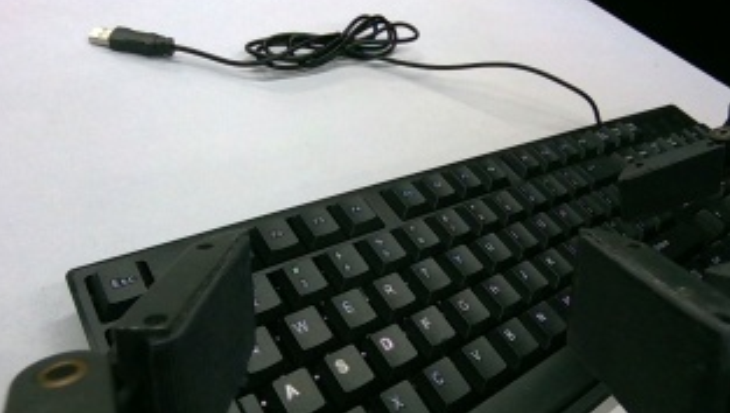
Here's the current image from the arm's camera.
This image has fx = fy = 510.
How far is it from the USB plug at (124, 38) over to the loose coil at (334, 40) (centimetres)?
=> 12.8cm
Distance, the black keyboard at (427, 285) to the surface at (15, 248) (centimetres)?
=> 15.6cm
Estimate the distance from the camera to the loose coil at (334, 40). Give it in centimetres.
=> 34.2cm
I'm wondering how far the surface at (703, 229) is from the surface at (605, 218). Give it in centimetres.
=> 6.7cm
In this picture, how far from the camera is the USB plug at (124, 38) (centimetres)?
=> 29.5cm
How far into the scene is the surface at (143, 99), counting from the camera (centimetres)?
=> 27.2cm
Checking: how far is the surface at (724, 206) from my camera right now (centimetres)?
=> 30.5cm
